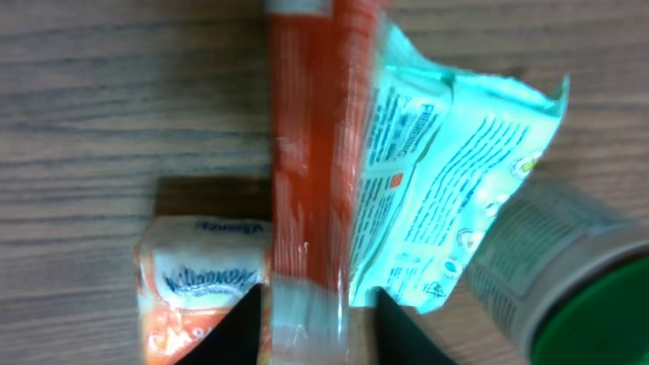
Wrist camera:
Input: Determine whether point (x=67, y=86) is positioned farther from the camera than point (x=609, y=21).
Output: no
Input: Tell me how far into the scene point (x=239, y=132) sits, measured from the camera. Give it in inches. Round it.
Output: approx. 5 in
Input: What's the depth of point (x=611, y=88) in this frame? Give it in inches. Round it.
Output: approx. 6 in
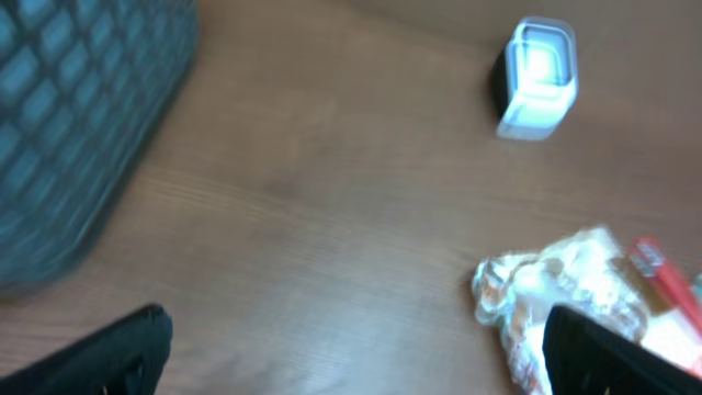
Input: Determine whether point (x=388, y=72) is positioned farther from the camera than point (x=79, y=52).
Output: yes
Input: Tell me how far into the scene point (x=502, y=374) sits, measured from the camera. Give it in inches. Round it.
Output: approx. 14 in
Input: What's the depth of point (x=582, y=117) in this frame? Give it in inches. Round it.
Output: approx. 23 in
